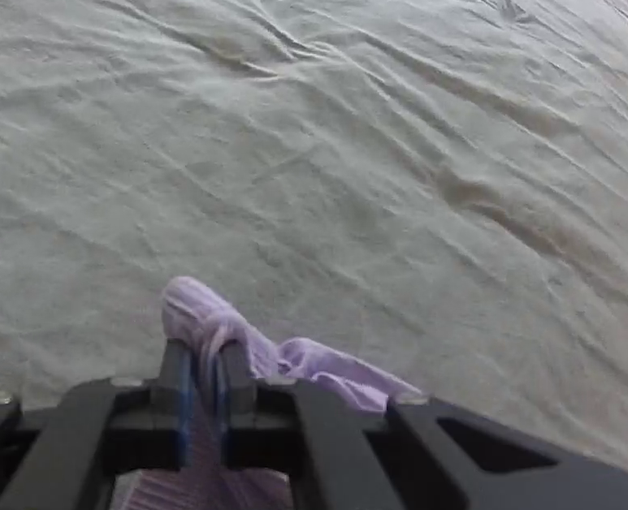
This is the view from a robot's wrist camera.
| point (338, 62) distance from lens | 16 inches |
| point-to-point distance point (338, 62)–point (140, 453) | 14 inches |
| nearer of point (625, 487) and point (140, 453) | point (625, 487) |
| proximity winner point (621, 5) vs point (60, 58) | point (60, 58) |
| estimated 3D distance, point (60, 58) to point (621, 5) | 39 inches |
